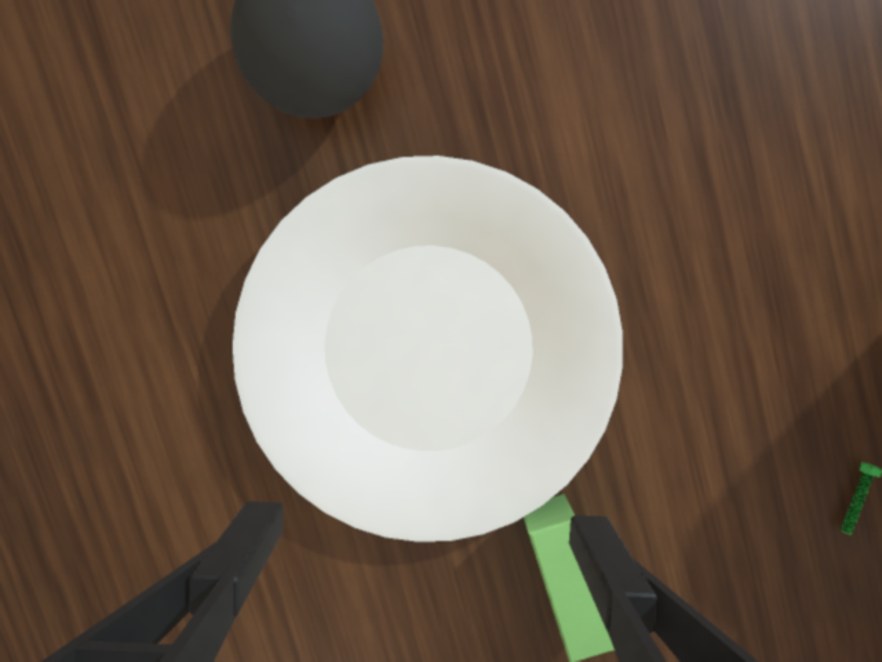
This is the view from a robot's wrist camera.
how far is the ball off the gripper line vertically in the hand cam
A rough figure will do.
Up: 13 centimeters.
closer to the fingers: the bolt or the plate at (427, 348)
The plate.
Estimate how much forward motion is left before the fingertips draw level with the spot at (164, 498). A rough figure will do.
13 centimeters.
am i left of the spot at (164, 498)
No.
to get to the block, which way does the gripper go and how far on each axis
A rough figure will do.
Right: 6 centimeters / down: 7 centimeters / forward: 10 centimeters.
